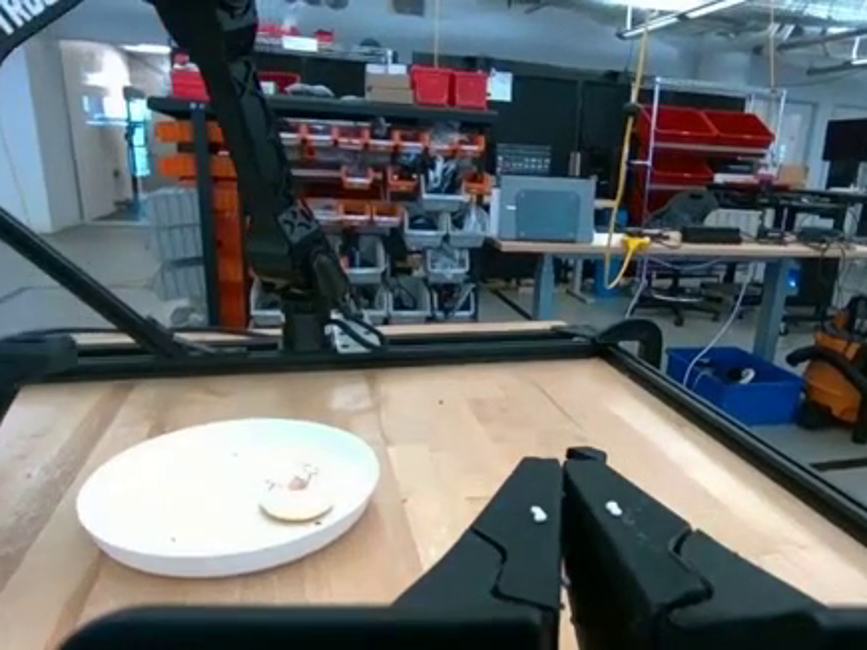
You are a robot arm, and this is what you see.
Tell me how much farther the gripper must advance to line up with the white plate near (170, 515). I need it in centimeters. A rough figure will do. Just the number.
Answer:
27
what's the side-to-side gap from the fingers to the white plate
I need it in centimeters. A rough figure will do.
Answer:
23 to the left
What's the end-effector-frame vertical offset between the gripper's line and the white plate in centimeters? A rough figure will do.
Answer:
19 down
